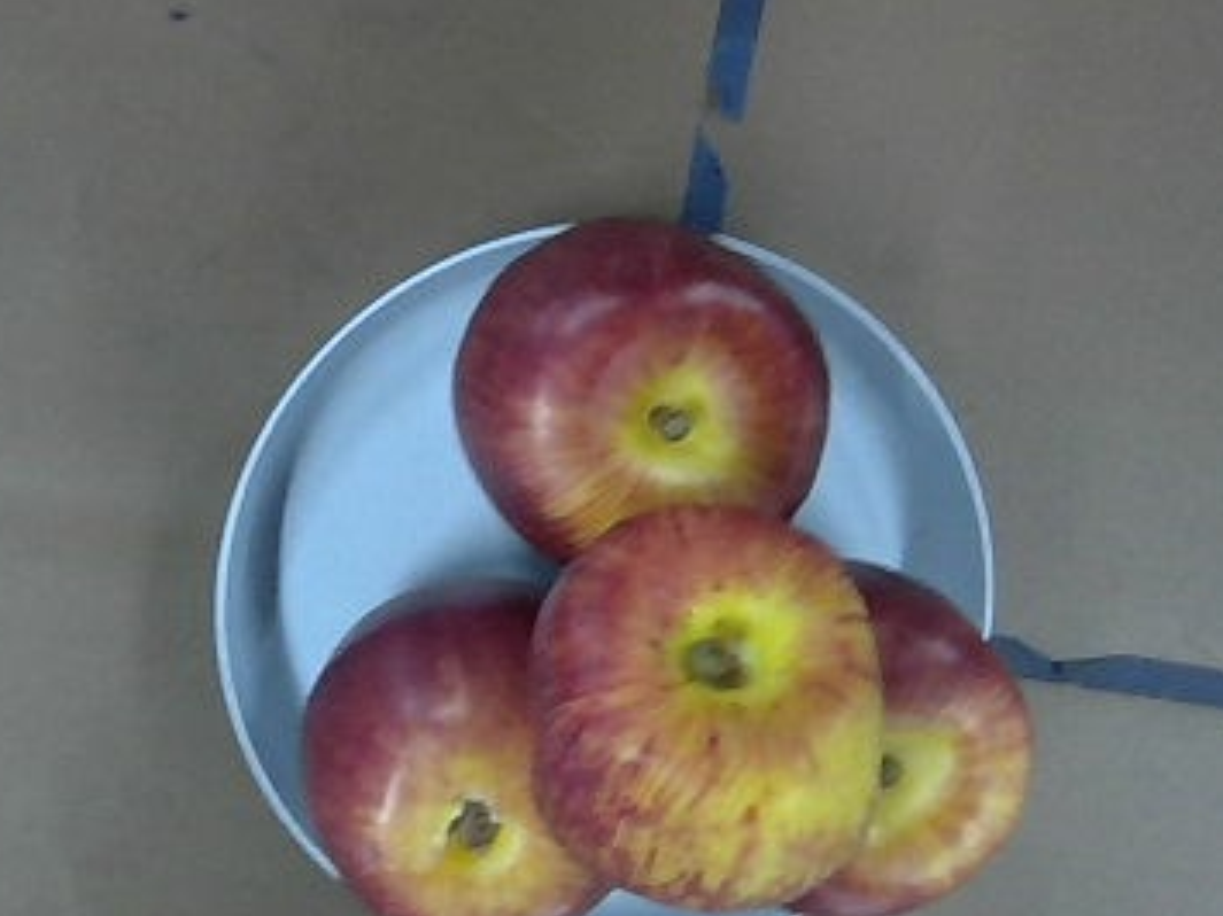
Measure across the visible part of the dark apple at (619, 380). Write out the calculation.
Physical size ≈ 7.4 cm
Endpoints: (458, 411), (816, 344)
Apparent size = sqrt((816 - 458)^2 + (411 - 344)^2) = 364 px
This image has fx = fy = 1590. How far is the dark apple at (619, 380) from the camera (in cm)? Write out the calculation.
Distance from the camera = focal length * physical size / apparent size = 1590 * 7.4 / 364 = 32.3 cm
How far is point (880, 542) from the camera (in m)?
0.392
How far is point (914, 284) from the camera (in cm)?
38.4
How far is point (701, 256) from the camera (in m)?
0.320
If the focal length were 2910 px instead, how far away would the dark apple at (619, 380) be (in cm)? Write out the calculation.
Distance from the camera = focal length * physical size / apparent size = 2910 * 7.4 / 364 = 59.2 cm
